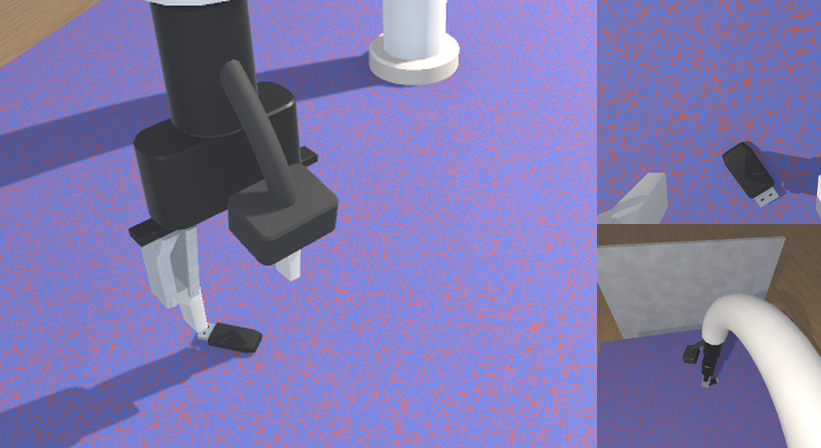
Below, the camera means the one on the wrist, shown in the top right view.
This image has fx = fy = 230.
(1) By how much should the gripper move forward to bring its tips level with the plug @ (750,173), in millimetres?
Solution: 41
